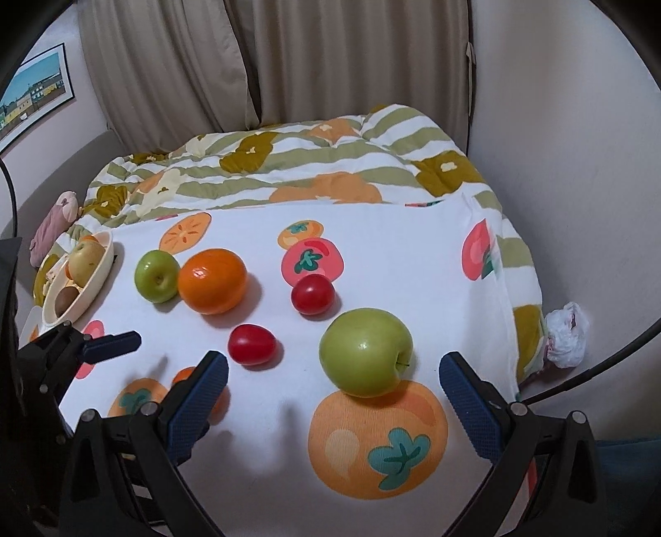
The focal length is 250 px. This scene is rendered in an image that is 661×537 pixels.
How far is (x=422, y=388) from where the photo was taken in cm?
15.2

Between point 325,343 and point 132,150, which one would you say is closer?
point 325,343

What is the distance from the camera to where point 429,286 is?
0.20 m

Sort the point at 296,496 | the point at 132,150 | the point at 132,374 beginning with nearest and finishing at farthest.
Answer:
1. the point at 296,496
2. the point at 132,374
3. the point at 132,150

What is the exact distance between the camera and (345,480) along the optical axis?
0.12 metres

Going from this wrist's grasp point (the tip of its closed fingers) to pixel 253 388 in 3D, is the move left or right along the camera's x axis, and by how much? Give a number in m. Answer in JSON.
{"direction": "left", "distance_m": 0.056}

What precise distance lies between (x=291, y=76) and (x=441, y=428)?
4.394 feet

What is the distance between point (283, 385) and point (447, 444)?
11.9cm

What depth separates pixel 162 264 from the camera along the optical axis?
20.4 cm

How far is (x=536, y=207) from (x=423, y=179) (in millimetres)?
399

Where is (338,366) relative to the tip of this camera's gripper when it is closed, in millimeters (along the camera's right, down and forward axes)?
(4, 10, 6)

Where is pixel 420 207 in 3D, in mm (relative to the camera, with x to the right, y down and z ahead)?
(103, -86, 270)

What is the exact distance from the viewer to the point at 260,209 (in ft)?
1.00

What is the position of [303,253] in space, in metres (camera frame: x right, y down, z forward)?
(-0.026, -0.029, 0.243)

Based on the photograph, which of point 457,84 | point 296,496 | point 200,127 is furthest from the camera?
point 200,127

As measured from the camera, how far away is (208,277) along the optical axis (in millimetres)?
177

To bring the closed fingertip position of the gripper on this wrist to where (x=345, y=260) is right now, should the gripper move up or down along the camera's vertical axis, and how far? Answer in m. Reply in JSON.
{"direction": "up", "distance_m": 0.057}

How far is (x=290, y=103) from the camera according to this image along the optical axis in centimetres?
100.9

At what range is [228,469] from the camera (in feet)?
0.42

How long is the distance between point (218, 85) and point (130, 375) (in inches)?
48.72

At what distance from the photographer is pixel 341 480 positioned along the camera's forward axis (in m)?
0.12

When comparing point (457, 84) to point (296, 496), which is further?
point (457, 84)

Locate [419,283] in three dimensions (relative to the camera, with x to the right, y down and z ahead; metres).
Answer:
(0.075, 0.000, 0.205)

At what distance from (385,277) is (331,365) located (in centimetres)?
10.2

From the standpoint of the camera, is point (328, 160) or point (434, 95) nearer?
point (328, 160)

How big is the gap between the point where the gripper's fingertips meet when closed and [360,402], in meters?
0.05

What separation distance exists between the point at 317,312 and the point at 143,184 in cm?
120.5
